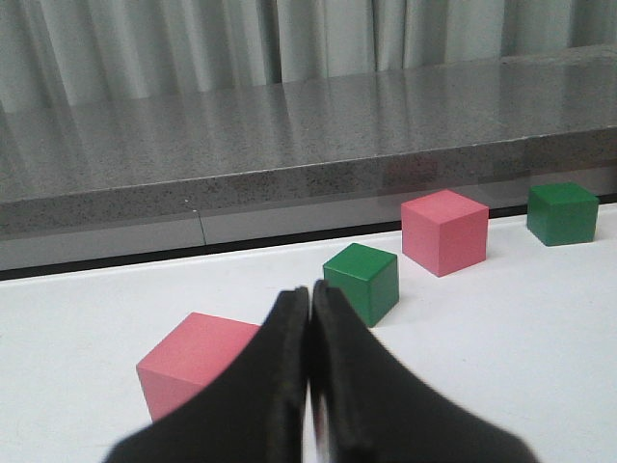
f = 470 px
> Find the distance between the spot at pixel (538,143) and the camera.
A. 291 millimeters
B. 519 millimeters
B. 519 millimeters
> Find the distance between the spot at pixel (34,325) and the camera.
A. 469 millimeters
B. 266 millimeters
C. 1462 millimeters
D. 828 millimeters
A. 469 millimeters
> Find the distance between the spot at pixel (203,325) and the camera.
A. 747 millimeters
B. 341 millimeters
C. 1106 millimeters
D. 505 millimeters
B. 341 millimeters
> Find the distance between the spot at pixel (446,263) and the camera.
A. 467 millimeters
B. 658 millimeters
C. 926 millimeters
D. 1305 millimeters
A. 467 millimeters
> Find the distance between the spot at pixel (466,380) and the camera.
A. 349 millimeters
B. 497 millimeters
A. 349 millimeters
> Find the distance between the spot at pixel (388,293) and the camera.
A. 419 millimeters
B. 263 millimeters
A. 419 millimeters
